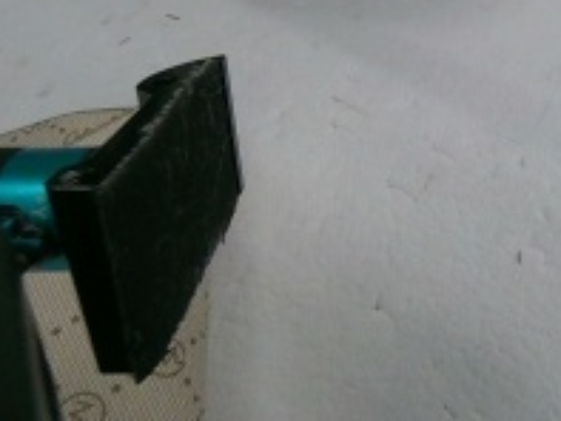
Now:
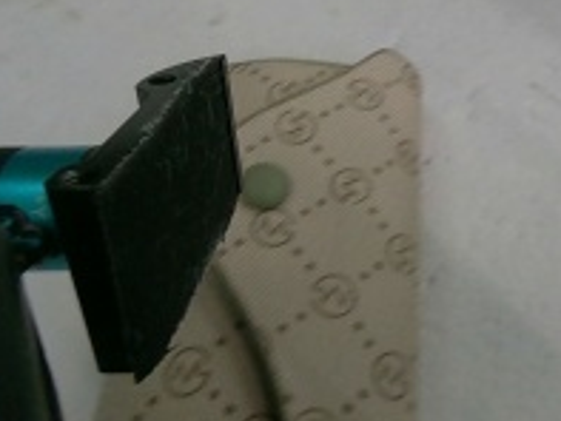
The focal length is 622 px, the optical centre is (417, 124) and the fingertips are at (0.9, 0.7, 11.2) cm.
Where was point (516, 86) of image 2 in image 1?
[320, 102]
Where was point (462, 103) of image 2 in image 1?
[271, 125]
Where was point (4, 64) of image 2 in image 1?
out of view
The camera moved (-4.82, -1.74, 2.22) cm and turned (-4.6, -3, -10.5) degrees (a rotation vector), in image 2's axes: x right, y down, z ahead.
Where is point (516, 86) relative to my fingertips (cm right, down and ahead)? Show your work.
Match in image 1: (320, 102)
Lens distortion: small
Without the rotation = (320, 102) rotated by (4.6, 3, 10.5) degrees = (363, 38)
Disparity in x = 363 - 516 = -153 px
Pixels from centre = 363 - 417 = -54 px
Depth = (focal length × move right - pixels from centre × move ahead) / disparity = (622 × (-4.82) - (-54) × 2.22) / (-153) = (-2998.04 - (-119.88)) / (-153) = -2878.16 / (-153) = 18.8 cm
Right of the camera = (x - centre x) × depth / focal length = (516 - 417) × 18.8 / 622 = 3.0 cm
Down from the camera = (y - centre y) × depth / focal length = (86 - 124) × 18.8 / 622 = -1.1 cm
From the fingertips = (right, down, depth) - fingertips = (3.0, -1.1, 18.8) - (0.9, 0.7, 11.2) = (2.1, -1.8, 7.6) cm
Is that point where the fingertips would close? no
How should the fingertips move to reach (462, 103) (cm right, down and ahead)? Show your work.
Match in image 1: (271, 125)
Lens distortion: small
Without the rotation = (271, 125) rotated by (4.6, 3, 10.5) degrees = (311, 52)
Disparity in x = 311 - 462 = -151 px
Pixels from centre = 311 - 417 = -106 px
Depth = (focal length × move right - pixels from centre × move ahead) / disparity = (622 × (-4.82) - (-106) × 2.22) / (-151) = (-2998.04 - (-235.32)) / (-151) = -2762.72 / (-151) = 18.3 cm
Right of the camera = (x - centre x) × depth / focal length = (462 - 417) × 18.3 / 622 = 1.3 cm
Down from the camera = (y - centre y) × depth / focal length = (103 - 124) × 18.3 / 622 = -0.6 cm
From the fingertips = (right, down, depth) - fingertips = (1.3, -0.6, 18.3) - (0.9, 0.7, 11.2) = (0.4, -1.3, 7.1) cm
Is that point where the fingertips would close? no
